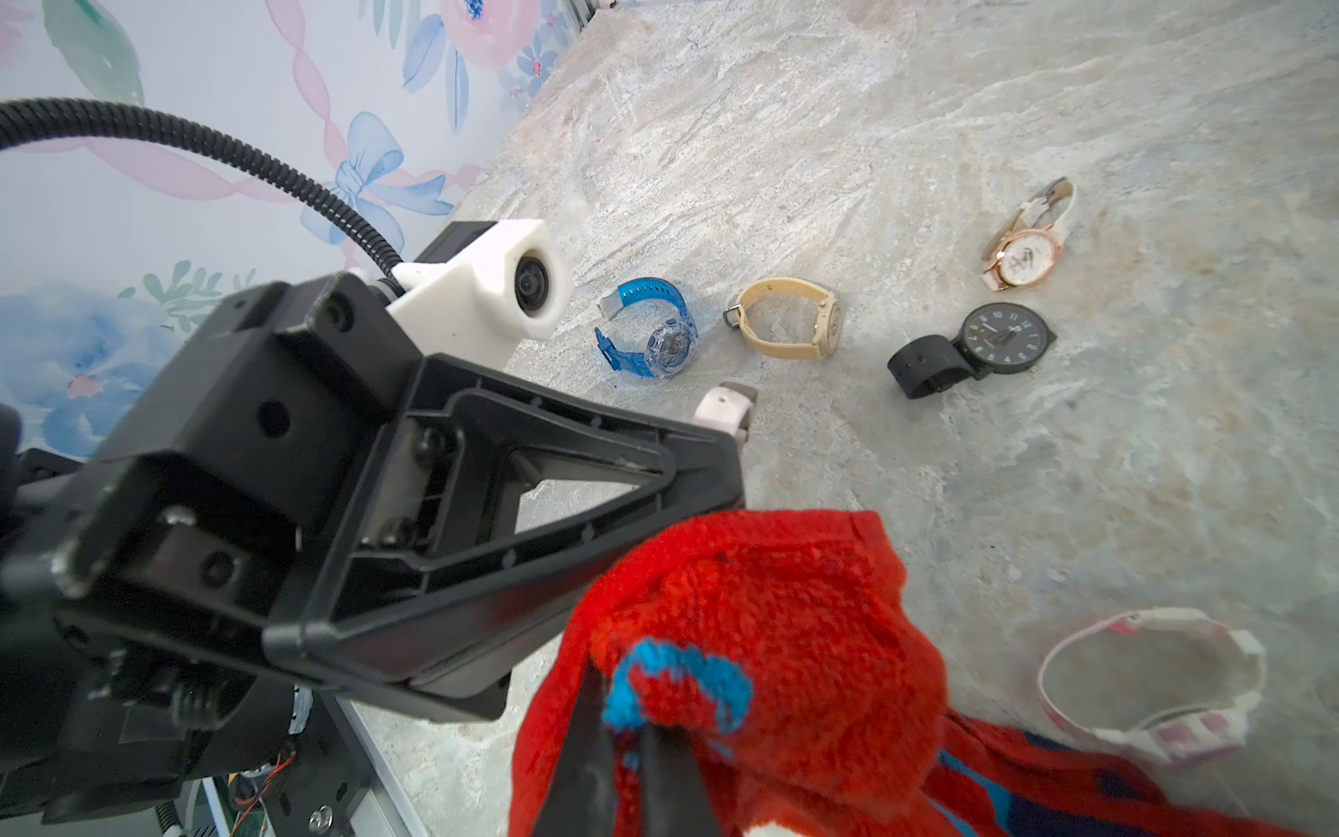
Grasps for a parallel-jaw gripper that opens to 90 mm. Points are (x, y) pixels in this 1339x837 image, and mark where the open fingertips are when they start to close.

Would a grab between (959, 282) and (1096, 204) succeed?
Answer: Yes

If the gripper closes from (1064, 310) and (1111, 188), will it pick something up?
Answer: No

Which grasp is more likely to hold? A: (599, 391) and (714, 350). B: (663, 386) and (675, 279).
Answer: B

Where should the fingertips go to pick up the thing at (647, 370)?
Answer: [[595, 356], [702, 305]]

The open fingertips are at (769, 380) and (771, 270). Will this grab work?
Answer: Yes

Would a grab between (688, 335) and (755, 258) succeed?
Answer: No

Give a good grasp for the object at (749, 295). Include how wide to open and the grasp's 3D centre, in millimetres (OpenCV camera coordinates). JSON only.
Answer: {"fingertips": [[743, 374], [831, 276]], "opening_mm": 86, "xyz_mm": [98, -58, 312]}

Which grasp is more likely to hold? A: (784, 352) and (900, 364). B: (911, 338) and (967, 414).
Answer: B

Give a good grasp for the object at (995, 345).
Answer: [[923, 324], [971, 413]]

